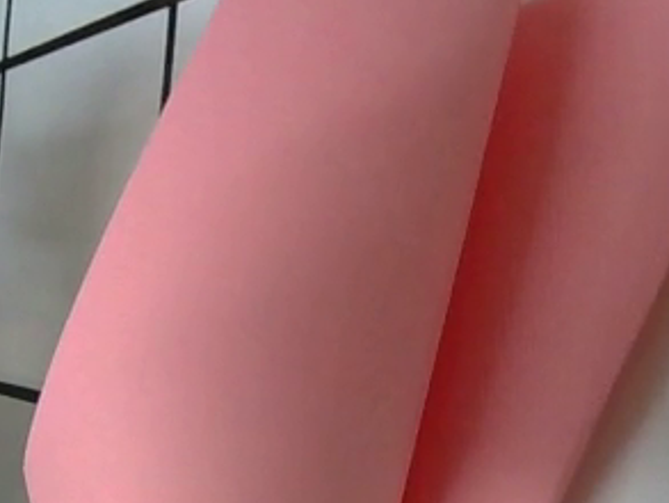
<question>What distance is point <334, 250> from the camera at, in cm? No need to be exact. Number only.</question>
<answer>11</answer>
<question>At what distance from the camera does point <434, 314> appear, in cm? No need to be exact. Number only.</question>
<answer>12</answer>
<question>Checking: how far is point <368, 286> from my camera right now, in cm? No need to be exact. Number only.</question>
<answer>11</answer>
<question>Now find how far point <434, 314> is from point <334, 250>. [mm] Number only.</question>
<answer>17</answer>
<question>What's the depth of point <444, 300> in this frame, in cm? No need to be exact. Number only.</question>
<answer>12</answer>
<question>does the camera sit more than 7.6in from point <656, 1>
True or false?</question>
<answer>false</answer>
